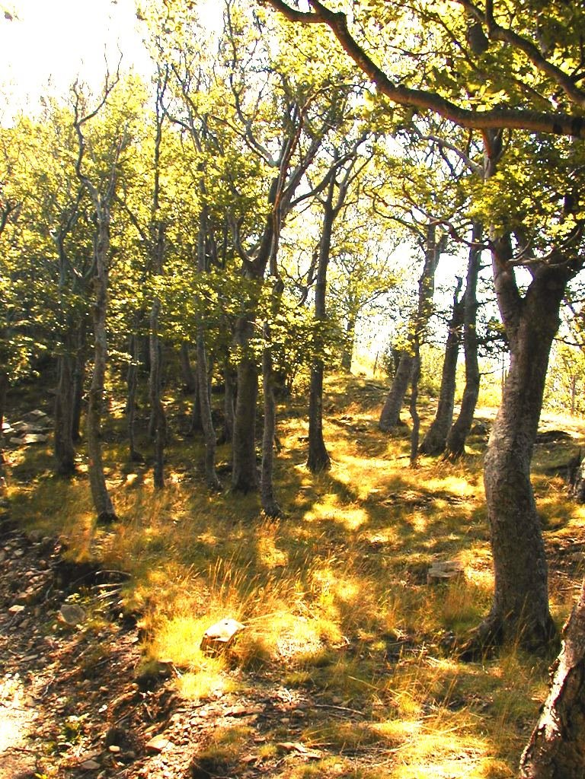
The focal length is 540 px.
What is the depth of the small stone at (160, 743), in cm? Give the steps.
Endpoints: (146, 751), (169, 740)
Physical size ≈ 24.6 cm
Size in the image = sqrt((169 - 146)^2 + (751 - 740)^2) = 25 px
Depth = focal length * physical size / size in the image = 540 * 24.6 / 25 = 531.4 cm
